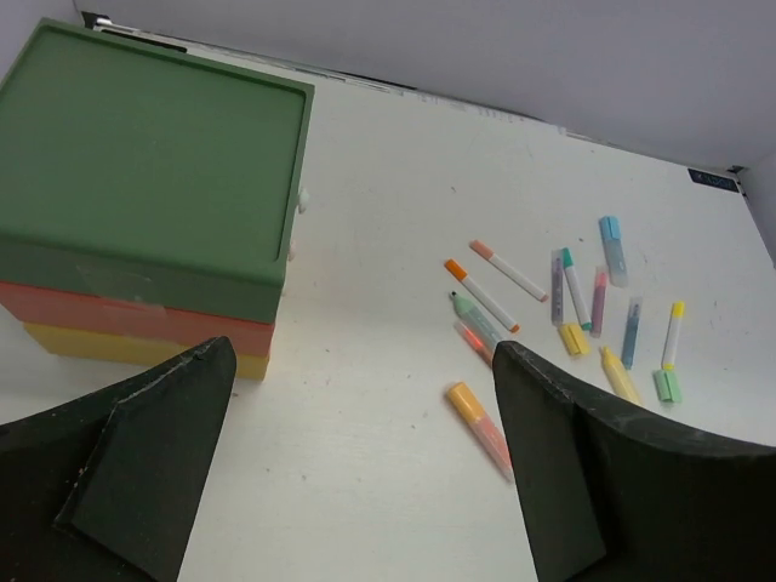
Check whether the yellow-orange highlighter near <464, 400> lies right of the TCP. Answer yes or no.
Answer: yes
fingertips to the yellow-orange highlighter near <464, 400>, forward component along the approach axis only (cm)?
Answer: 15.8 cm
